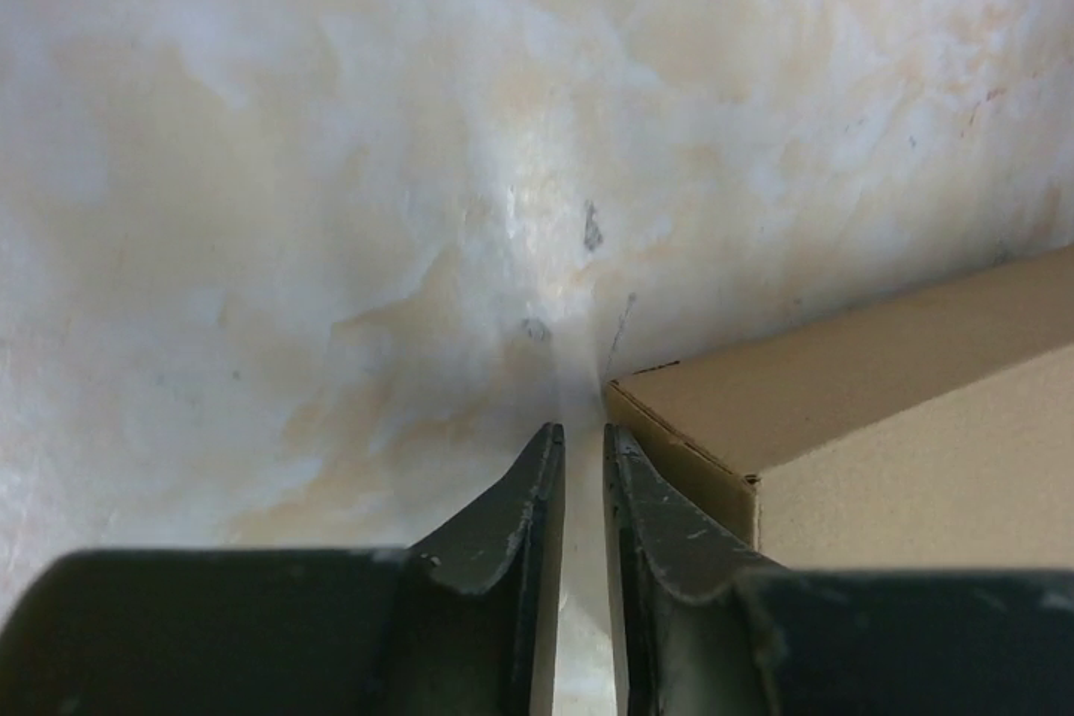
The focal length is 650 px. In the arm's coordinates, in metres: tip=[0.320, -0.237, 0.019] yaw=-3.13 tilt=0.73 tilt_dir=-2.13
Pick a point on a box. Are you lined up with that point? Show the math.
Box: pixel (961, 428)
Going straight down, the gripper lands at: (571, 432)
Gap right in the picture ≈ 0.070 m
Gap up in the picture ≈ 0.007 m
Picture right, in the arm's axes = (cos(yaw), sin(yaw)) = (cos(-3.13), sin(-3.13)) = (-1.000, -0.012)
Picture up, in the arm's axes = (-sin(yaw), cos(yaw)) = (0.012, -1.000)
Move = gap right × picture right + gap up × picture up = 0.070 × (-1.000, -0.012) + 0.007 × (0.012, -1.000) = (-0.070, -0.008) m
Goal = tip + move = (0.320, -0.237) + (-0.070, -0.008) = (0.250, -0.245) m
Distance to move = √((-0.070)² + (-0.008)²) = 0.070 m
Lined up (within 0.02 m)? 0.070 ≥ 0.02, so no
